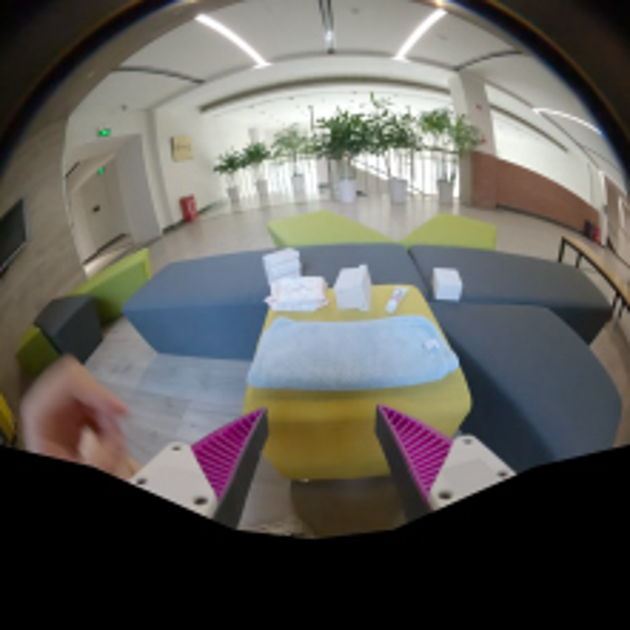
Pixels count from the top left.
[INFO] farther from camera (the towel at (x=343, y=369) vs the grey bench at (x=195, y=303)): The grey bench.
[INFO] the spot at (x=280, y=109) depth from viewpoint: 5.095 m.
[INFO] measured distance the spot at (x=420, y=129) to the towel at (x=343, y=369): 4.470 m.
